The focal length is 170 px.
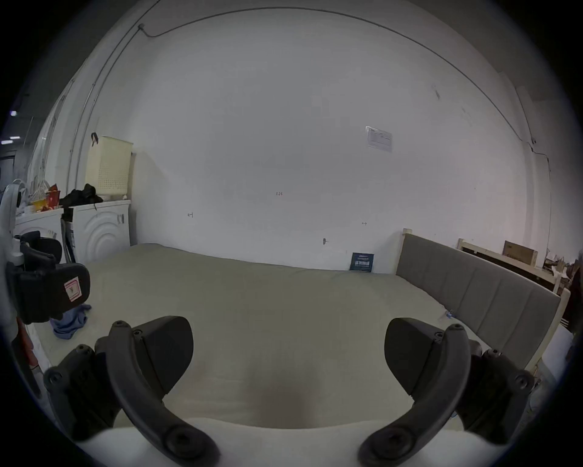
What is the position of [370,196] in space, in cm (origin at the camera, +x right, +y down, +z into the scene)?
(55.7, -26.5, 111.8)

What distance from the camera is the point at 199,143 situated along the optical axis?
40.86 inches

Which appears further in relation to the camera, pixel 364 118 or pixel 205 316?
pixel 364 118

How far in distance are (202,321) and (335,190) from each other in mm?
1044

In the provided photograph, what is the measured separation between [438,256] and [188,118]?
1929mm

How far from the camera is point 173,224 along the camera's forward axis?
1.13 m

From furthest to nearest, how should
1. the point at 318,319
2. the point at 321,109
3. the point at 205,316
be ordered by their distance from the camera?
the point at 321,109
the point at 318,319
the point at 205,316

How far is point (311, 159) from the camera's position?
3.526ft

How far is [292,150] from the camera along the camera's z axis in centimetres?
106.3

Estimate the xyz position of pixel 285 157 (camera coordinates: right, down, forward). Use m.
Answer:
(-0.038, -0.506, 1.071)

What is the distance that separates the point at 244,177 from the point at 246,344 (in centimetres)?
98.1

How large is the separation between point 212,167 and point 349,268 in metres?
1.22

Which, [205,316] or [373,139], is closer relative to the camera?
[205,316]

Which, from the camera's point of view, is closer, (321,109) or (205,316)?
(205,316)

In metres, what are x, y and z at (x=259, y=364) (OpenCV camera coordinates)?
(-0.083, 0.339, 0.360)

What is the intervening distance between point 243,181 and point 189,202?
0.45 m

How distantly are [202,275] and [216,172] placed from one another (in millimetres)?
697

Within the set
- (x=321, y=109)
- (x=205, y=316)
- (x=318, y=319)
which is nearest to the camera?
(x=205, y=316)

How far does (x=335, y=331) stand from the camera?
52.4 cm

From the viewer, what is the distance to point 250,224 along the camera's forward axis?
114.1 cm

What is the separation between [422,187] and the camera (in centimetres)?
110.2

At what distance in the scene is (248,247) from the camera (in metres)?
1.17

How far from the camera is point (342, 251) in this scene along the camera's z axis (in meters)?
1.18
